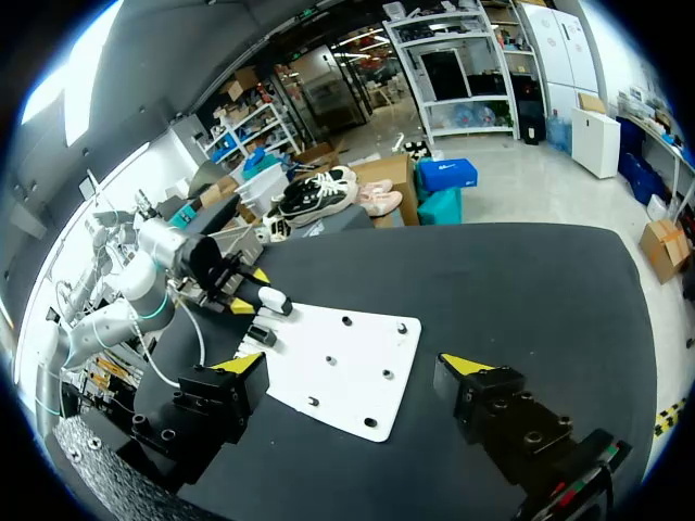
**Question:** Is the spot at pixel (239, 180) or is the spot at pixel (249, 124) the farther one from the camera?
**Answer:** The spot at pixel (249, 124).

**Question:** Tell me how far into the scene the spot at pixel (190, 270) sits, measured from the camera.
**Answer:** 32 cm.

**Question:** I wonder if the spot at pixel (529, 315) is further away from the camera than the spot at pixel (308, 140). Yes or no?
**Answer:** No.

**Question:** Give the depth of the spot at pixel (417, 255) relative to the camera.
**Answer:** 36 cm.

